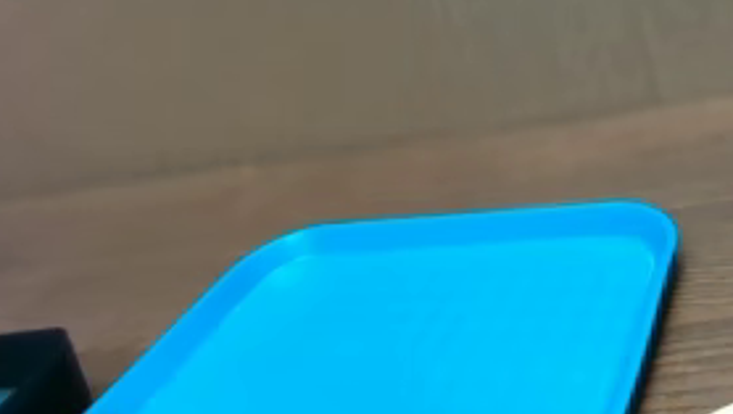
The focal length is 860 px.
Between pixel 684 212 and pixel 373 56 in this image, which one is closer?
pixel 684 212

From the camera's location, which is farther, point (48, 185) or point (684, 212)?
point (48, 185)

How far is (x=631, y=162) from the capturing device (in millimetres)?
547

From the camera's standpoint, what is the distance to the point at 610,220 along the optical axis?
1.536 ft

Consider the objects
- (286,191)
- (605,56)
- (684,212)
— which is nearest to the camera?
(684,212)

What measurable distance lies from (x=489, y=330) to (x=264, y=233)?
0.271 meters

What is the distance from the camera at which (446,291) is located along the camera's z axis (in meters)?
0.490

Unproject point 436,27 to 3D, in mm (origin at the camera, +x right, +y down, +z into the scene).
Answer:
(56, -141, 670)

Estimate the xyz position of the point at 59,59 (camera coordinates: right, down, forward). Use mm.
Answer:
(-286, -143, 888)

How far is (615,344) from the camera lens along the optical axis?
39.1cm

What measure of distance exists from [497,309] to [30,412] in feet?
0.828

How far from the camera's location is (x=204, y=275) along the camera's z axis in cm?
64.3

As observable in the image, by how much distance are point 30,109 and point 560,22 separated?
57.7 cm

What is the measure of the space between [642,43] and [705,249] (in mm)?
218

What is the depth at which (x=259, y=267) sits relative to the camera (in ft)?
1.945

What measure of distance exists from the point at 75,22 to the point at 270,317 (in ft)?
1.453

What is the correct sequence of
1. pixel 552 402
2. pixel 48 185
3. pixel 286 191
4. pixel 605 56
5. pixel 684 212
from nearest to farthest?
pixel 552 402 < pixel 684 212 < pixel 605 56 < pixel 286 191 < pixel 48 185

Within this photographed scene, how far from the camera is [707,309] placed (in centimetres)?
38.8

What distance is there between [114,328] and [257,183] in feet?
0.643

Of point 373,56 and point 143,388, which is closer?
point 143,388

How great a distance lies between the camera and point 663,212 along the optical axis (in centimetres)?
44.4

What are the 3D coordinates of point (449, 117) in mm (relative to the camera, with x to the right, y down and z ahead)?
(70, -74, 708)

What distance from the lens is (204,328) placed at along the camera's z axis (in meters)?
0.556
